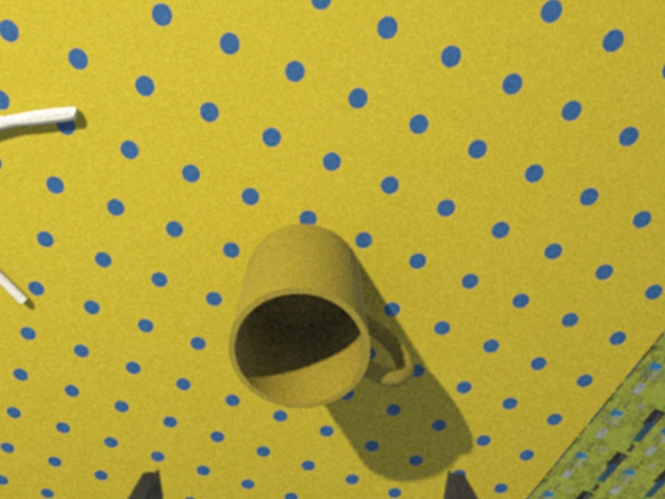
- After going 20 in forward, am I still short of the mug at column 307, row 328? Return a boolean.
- false
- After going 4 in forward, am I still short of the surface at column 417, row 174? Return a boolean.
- true
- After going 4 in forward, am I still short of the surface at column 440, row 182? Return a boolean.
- true
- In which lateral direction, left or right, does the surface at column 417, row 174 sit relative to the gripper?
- Right for the surface at column 417, row 174.
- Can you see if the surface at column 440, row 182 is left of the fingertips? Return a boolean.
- false
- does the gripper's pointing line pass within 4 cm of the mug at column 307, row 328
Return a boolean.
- false
